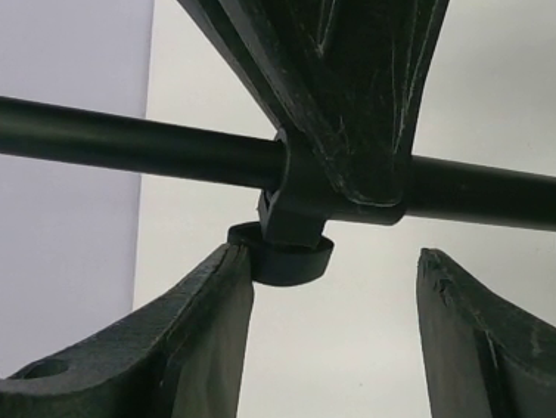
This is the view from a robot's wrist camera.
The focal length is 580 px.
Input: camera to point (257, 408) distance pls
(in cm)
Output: approximately 54.7 centimetres
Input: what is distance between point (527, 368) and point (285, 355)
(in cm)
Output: approximately 46.7 centimetres
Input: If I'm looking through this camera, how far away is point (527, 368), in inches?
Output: approximately 2.7 inches
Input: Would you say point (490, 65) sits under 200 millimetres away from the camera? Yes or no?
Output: no
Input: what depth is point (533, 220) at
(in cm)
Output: approximately 14.6 centimetres
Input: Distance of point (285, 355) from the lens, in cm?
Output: approximately 52.3 centimetres
